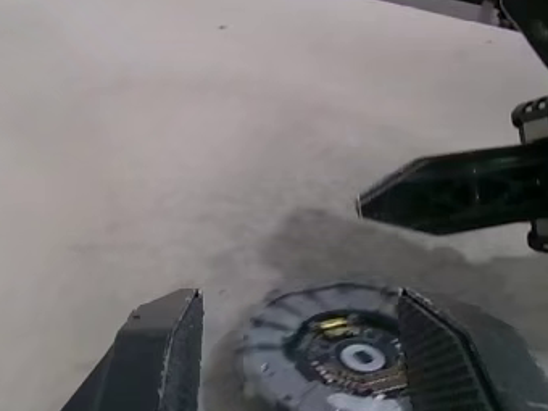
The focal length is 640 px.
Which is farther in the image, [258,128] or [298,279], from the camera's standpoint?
[258,128]

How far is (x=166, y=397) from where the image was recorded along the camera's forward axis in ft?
0.234

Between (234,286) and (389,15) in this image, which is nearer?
(234,286)

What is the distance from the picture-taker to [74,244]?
277mm

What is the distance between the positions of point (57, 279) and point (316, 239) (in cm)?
12.0

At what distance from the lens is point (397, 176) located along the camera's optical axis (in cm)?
24.3

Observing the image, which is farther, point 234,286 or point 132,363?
point 234,286

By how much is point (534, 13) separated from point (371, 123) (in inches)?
6.53

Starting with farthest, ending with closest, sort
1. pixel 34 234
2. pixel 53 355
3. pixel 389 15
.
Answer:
1. pixel 389 15
2. pixel 34 234
3. pixel 53 355

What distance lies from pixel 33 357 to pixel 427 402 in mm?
174

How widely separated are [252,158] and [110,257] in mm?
111

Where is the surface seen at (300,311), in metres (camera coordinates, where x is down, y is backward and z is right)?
(0.044, -0.257, 0.011)

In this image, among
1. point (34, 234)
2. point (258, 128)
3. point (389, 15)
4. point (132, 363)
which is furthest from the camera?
point (389, 15)

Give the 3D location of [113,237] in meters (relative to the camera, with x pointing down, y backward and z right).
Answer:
(0.015, -0.284, -0.072)

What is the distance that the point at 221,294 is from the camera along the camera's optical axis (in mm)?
264

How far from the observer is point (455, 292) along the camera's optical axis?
28.5 centimetres

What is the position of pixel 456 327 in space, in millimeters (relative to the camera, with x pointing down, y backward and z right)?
(16, -84, 24)

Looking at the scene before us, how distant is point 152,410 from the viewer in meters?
0.067

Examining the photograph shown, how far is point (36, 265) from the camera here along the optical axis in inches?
10.36

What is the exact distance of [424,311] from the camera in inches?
3.80

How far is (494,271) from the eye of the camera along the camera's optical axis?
0.986ft

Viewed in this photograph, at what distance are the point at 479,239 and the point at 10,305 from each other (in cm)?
22.2

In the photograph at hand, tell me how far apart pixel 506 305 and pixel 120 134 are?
0.720 ft
